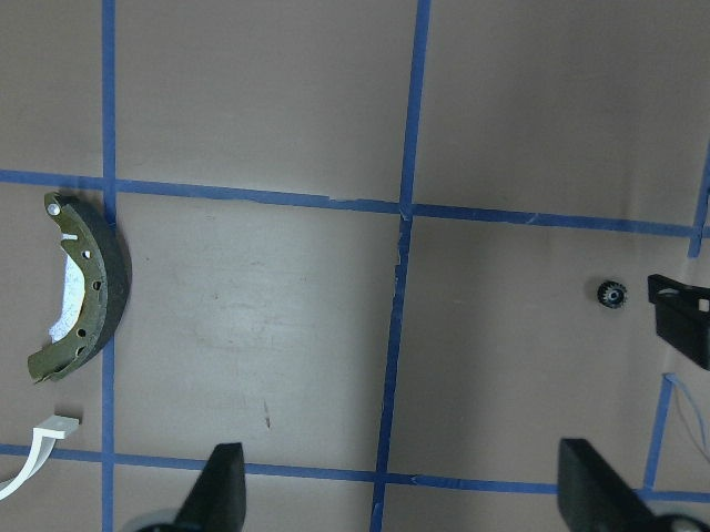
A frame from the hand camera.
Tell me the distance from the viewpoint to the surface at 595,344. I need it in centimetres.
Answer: 43.7 cm
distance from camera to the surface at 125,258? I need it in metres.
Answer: 0.422 m
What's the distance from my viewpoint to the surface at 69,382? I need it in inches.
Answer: 17.3 in
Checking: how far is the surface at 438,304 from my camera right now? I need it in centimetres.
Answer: 43.1 cm
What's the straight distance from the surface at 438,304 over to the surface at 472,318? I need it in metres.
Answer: 0.031 m
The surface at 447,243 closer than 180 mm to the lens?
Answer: no
